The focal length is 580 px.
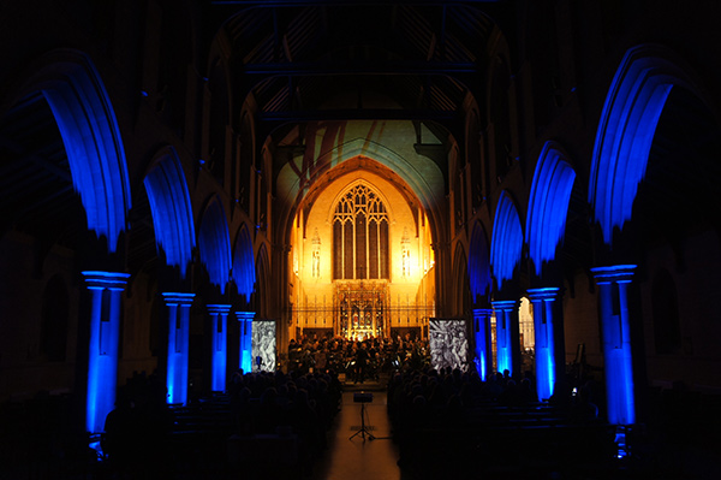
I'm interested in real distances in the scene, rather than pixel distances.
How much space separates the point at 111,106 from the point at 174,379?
6.11 meters

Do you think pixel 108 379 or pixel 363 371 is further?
pixel 363 371

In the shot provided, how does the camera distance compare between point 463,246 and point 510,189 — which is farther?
point 463,246

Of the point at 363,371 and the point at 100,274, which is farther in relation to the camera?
the point at 363,371

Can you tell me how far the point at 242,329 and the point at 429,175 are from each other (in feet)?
35.5

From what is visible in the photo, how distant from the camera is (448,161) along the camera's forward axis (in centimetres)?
2356

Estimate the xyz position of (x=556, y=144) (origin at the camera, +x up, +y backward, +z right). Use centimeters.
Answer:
(164, -997, 339)

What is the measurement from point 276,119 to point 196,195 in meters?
7.17

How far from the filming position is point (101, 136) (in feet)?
26.6

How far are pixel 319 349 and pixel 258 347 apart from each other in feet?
14.5

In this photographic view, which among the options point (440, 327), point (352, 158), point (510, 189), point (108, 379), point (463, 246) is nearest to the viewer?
point (108, 379)

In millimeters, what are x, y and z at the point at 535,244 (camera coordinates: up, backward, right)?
(-99, -11898, 3598)

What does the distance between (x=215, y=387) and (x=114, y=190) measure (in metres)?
8.92

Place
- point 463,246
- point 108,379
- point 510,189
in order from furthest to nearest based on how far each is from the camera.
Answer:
point 463,246, point 510,189, point 108,379

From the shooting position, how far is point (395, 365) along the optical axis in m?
21.2

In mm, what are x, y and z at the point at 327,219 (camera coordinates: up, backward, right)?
(1177, -33312, -1904)

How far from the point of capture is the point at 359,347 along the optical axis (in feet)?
72.6

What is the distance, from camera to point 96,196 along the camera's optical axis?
8391 millimetres

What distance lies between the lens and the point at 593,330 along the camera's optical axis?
18.8 m

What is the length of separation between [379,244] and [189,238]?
21.9m

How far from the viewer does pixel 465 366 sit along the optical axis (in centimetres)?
1700

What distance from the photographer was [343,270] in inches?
1303

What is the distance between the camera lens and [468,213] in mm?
19031
